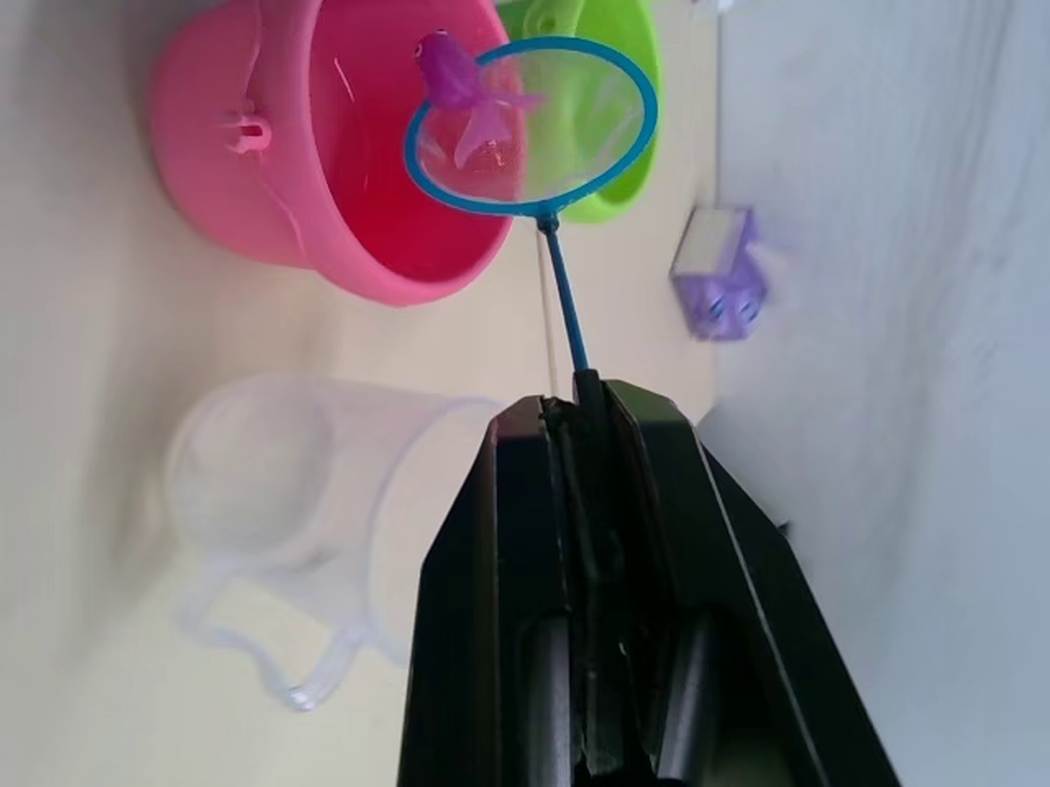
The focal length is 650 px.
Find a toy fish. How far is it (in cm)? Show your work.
Position in the image: (450, 69)
Edges: (415, 59), (507, 139)
Apparent span = √((507 − 415)² + (139 − 59)²) = 122 px
Physical span ≈ 3.7 cm
Distance = focal length × physical span / apparent span = 650 × 3.7 / 122 = 19.7 cm
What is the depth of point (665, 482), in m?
0.07
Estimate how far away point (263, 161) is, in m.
0.18
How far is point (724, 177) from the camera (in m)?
0.73
